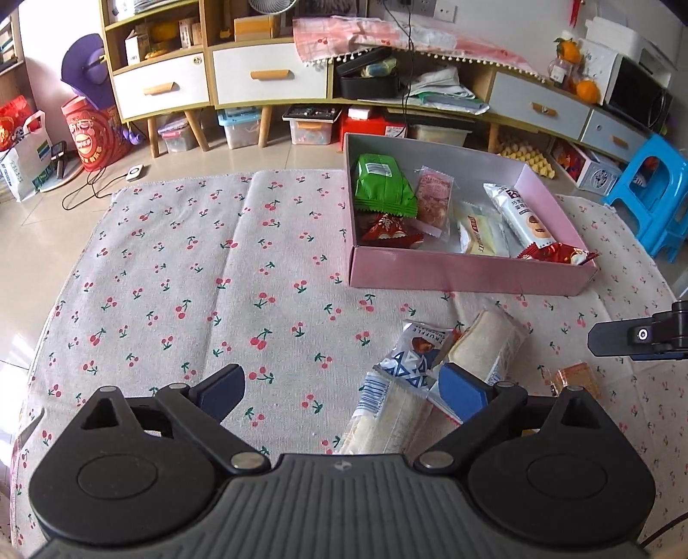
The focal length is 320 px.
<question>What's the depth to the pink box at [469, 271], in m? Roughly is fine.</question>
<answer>0.24</answer>
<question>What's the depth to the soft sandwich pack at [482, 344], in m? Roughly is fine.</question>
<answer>0.20</answer>
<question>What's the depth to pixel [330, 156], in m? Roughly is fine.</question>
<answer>1.01</answer>
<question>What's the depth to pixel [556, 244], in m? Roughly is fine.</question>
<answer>0.24</answer>
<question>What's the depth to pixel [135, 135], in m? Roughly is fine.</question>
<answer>0.93</answer>
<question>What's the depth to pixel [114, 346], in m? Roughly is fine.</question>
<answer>0.21</answer>
